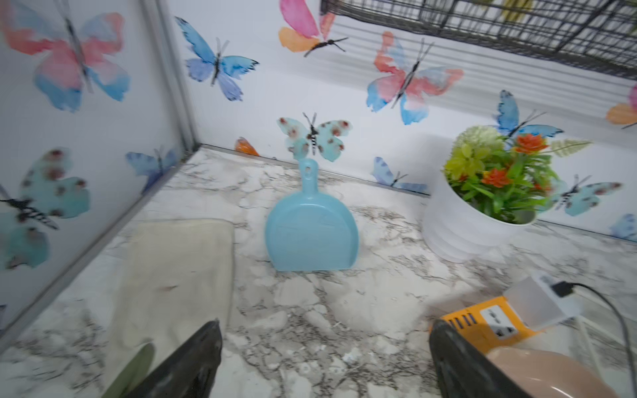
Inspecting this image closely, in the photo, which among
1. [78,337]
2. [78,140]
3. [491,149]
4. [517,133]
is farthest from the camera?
[517,133]

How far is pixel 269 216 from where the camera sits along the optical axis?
1.159ft

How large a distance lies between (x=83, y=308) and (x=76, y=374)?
0.064m

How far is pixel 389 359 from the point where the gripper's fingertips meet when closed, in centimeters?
21.6

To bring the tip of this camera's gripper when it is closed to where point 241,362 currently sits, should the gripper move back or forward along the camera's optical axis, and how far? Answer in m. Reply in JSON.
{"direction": "forward", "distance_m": 0.141}

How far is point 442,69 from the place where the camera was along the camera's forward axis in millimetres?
356

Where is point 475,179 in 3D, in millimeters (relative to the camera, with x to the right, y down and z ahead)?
(192, -27, 279)

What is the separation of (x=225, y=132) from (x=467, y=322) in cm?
52.4

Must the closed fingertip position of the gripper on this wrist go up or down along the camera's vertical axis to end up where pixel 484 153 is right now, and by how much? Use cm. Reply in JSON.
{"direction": "up", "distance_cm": 10.9}

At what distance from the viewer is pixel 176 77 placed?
417 millimetres

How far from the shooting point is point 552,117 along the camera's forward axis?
14.73 inches

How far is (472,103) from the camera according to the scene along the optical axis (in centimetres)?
38.0

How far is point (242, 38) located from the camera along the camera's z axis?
0.370 meters

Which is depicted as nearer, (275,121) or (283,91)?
(283,91)

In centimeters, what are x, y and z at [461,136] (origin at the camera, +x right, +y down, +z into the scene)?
(20.2, -8.9, 32.4)

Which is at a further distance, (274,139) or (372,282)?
(274,139)

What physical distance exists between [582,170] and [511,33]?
29.9 centimetres

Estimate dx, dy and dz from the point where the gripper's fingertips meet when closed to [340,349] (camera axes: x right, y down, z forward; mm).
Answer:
(22, 107, 162)

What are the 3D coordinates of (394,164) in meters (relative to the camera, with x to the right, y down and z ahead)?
(0.156, -0.077, 0.475)

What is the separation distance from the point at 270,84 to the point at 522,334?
0.507 m

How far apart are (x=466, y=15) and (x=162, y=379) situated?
44.7 centimetres

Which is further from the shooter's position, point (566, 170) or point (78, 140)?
point (566, 170)

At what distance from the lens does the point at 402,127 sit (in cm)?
42.4

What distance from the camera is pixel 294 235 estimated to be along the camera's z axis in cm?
35.0

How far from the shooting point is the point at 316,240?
0.349 metres

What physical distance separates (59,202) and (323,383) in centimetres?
40.7

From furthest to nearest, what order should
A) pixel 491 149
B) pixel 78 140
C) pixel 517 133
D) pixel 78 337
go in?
1. pixel 517 133
2. pixel 78 140
3. pixel 491 149
4. pixel 78 337
